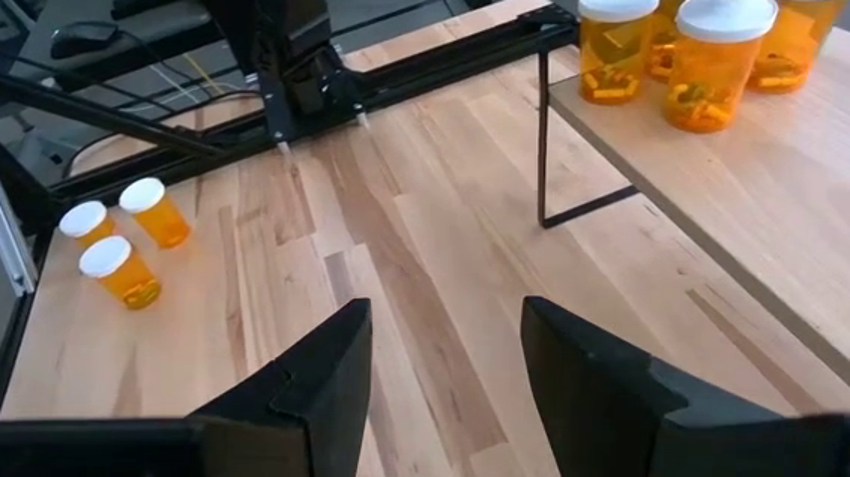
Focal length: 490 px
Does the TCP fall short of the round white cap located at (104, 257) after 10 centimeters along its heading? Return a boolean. true
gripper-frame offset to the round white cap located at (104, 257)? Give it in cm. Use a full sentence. The gripper should go 29.4 centimeters left, 12.3 centimeters down and 31.5 centimeters forward.
